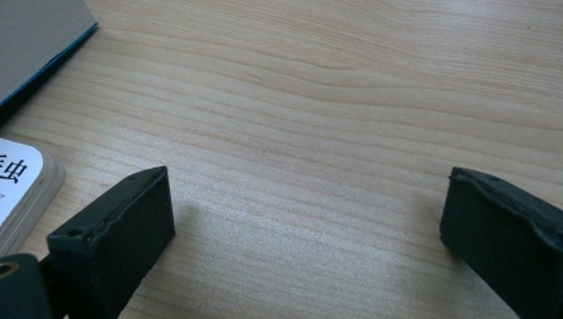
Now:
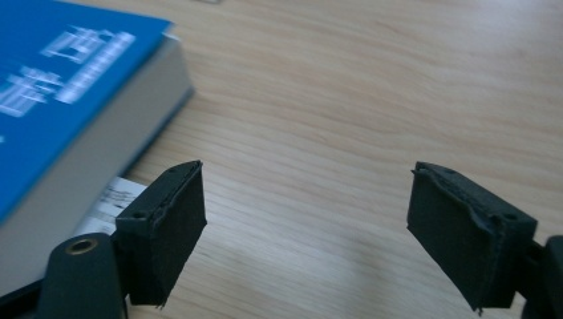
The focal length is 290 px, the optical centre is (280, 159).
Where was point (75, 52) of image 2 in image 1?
out of view
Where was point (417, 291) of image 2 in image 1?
[367, 256]
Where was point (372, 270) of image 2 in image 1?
[311, 233]
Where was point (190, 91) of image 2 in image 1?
[93, 28]
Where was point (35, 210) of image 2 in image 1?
out of view
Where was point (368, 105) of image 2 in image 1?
[315, 38]
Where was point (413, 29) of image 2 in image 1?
out of view
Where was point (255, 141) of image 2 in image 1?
[172, 84]
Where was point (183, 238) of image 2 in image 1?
on the gripper
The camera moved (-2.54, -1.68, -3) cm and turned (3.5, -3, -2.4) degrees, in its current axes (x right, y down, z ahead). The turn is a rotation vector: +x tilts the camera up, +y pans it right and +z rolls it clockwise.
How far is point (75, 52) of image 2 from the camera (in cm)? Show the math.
Match in image 1: out of view, so can't triangulate
Depth by eye ~ 13.5 cm
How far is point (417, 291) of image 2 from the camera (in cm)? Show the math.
Match in image 1: (367, 256)
Lens distortion: small
Corrected for the turn = (367, 256) rotated by (-3.5, 3, 2.4) degrees = (381, 282)
Parallax in x = 381 - 417 = -36 px
Pixels from centre = 381 - 280 = 101 px
Depth = (focal length * move right - pixels from centre * move ahead) / parallax = (290 * (-2.54) - 101 * (-3)) / (-36) = (-736.6 - (-303)) / (-36) = -433.6 / (-36) = 12.0 cm
